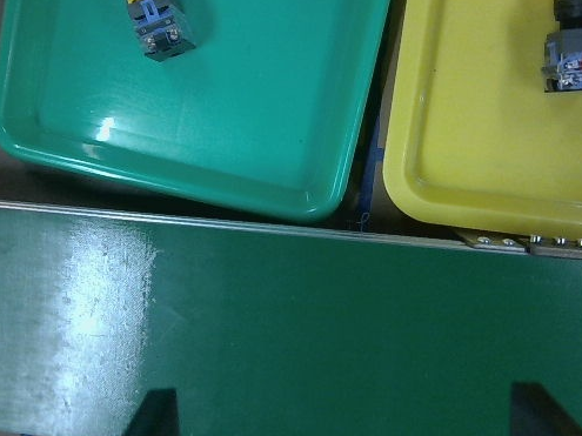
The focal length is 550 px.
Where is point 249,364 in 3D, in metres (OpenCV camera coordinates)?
(-0.026, 0.092, 0.346)

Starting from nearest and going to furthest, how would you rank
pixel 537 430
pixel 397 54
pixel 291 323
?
1. pixel 537 430
2. pixel 291 323
3. pixel 397 54

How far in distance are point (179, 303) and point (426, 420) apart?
17.0 cm

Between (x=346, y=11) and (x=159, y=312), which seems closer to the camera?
(x=159, y=312)

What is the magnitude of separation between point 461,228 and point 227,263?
6.37 inches

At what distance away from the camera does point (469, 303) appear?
1.085 ft

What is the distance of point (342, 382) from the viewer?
0.343 m

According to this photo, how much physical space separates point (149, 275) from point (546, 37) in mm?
310

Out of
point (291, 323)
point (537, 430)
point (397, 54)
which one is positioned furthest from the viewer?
point (397, 54)

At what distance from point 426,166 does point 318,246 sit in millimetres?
110

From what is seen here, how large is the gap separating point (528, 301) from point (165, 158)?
10.32 inches

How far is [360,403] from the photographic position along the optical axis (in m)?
0.345

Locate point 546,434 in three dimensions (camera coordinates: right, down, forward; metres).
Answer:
(0.058, 0.049, 0.124)

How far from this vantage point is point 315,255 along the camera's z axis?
1.092 feet

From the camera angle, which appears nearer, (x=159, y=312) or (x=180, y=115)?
(x=159, y=312)

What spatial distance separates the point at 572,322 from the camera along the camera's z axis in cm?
32.8

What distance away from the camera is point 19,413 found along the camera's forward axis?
0.362m

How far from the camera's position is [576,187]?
0.383 meters

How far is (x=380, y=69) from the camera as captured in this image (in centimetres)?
37.6

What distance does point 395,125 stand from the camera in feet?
1.174

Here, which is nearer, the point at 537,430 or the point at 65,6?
the point at 537,430

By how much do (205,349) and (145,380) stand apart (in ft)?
0.146

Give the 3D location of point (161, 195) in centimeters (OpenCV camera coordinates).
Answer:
(-9.5, -1.7, 40.4)
